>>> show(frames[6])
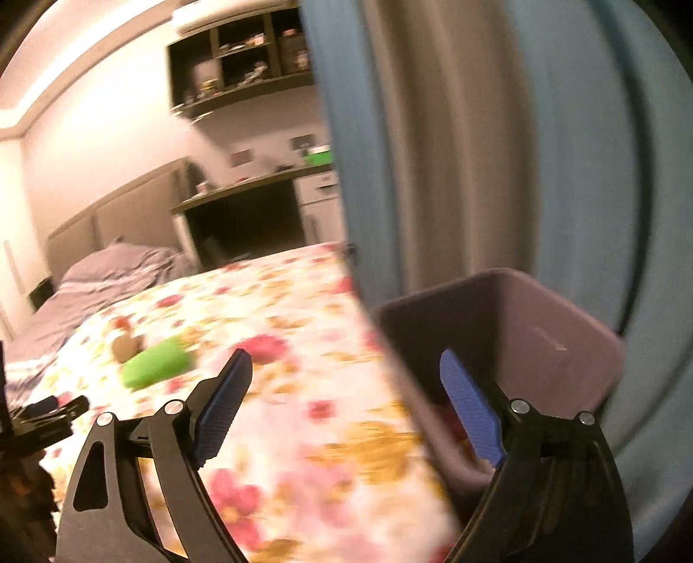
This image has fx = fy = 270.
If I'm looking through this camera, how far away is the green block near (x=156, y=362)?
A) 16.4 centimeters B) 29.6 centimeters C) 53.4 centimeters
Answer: B)
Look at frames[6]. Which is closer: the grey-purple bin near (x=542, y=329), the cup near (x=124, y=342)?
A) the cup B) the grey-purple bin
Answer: B)
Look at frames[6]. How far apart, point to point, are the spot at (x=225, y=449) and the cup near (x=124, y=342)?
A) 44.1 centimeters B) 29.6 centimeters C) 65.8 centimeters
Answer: B)
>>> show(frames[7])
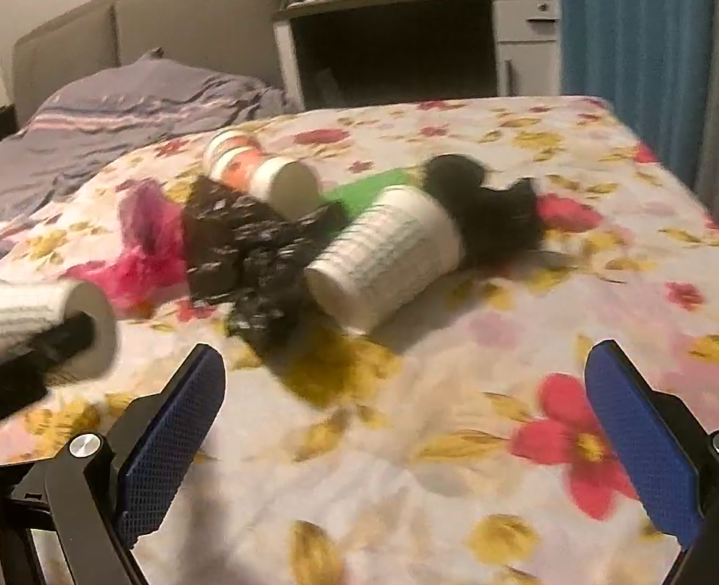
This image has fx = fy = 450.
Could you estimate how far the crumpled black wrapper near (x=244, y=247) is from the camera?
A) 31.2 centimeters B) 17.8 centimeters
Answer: A)
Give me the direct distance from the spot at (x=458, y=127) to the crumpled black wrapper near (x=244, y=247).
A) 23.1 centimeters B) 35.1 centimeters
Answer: B)
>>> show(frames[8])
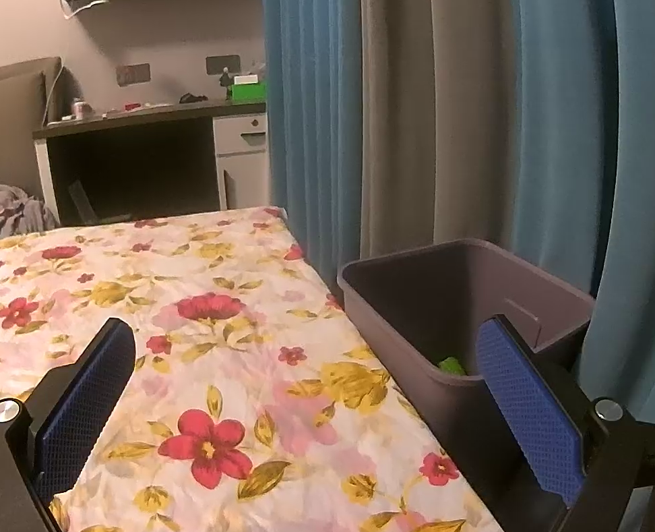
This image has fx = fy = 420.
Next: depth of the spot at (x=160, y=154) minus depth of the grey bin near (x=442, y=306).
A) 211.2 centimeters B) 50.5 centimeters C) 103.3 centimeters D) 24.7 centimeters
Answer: C)
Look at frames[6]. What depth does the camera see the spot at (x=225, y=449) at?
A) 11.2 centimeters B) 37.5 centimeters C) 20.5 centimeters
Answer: C)
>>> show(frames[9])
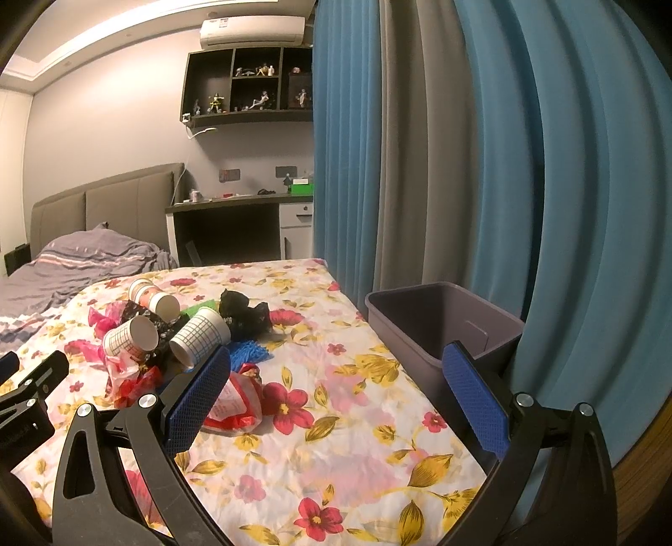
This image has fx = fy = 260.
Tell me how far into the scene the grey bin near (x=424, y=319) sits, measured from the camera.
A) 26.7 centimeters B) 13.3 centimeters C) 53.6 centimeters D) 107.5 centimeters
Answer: C)
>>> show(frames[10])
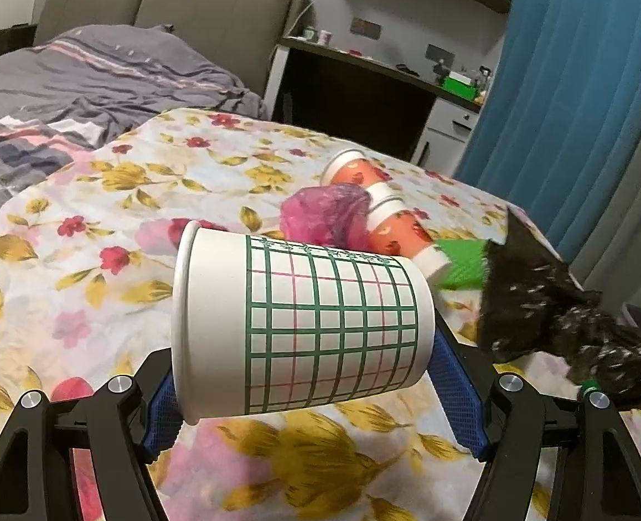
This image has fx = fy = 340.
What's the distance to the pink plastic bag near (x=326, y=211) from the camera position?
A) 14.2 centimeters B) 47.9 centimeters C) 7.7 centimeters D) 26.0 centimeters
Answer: D)
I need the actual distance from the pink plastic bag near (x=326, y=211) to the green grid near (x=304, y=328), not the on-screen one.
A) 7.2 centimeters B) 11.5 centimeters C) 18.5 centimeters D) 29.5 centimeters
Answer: C)
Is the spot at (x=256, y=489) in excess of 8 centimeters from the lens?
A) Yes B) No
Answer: A)
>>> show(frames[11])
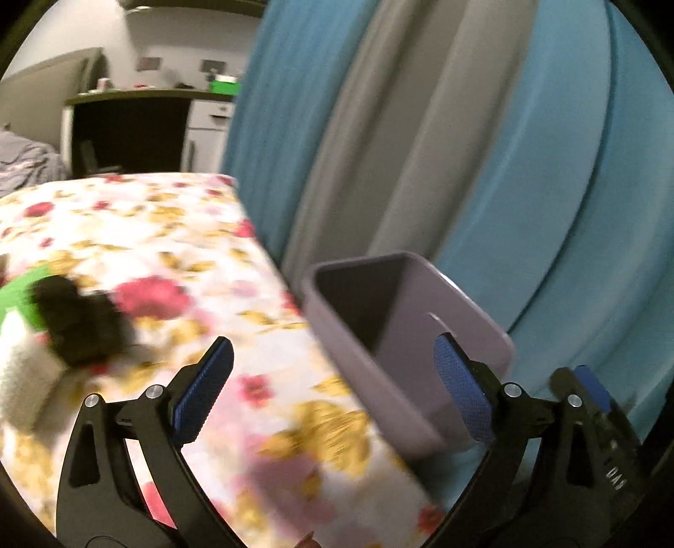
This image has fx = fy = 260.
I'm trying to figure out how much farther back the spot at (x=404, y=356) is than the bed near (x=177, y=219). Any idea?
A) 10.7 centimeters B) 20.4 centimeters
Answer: A)
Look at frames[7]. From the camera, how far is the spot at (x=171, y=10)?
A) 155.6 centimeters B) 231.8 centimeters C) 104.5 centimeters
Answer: A)
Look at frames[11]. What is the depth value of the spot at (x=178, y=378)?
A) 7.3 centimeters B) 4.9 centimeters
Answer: A)
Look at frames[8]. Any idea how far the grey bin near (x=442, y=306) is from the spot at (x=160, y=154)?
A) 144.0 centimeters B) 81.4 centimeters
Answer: A)
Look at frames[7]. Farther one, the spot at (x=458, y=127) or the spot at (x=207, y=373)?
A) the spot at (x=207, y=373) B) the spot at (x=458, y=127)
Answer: B)
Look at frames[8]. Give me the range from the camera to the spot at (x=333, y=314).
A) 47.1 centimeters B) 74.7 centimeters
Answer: A)
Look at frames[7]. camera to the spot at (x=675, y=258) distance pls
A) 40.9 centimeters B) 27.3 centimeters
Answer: B)
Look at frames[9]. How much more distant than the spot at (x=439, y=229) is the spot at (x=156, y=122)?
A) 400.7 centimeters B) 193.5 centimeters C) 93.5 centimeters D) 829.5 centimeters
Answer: C)
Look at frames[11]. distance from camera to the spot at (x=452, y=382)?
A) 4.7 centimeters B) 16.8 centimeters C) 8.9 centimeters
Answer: C)
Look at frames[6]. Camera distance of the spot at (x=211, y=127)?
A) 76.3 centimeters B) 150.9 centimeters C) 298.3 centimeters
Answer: B)
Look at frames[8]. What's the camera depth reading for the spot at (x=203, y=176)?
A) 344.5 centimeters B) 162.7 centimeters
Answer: B)
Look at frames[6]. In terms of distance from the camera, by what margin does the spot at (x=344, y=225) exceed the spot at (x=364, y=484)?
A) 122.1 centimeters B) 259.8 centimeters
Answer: A)
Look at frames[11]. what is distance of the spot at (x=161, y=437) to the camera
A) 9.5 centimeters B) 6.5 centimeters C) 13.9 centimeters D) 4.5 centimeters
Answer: D)
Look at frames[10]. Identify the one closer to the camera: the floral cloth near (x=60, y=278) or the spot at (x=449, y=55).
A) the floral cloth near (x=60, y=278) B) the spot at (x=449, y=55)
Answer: A)
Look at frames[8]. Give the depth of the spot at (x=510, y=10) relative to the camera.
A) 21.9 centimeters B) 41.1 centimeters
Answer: B)
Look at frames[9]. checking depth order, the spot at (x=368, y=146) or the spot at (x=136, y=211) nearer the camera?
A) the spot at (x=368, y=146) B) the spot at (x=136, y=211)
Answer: A)
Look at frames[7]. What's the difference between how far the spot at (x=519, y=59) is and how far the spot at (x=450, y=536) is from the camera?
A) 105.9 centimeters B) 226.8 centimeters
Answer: A)
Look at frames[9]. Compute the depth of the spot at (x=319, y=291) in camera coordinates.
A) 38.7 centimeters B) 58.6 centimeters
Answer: B)
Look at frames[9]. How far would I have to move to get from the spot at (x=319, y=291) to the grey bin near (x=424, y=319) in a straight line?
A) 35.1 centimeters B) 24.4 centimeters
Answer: B)
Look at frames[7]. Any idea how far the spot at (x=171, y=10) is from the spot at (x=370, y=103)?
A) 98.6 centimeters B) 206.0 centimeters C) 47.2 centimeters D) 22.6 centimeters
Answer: A)
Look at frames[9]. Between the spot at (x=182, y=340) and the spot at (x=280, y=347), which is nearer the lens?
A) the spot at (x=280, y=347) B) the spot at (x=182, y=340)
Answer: B)
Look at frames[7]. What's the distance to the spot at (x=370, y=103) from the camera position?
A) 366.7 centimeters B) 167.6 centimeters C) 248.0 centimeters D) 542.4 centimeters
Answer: B)
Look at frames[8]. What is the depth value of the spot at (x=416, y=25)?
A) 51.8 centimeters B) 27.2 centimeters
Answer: A)
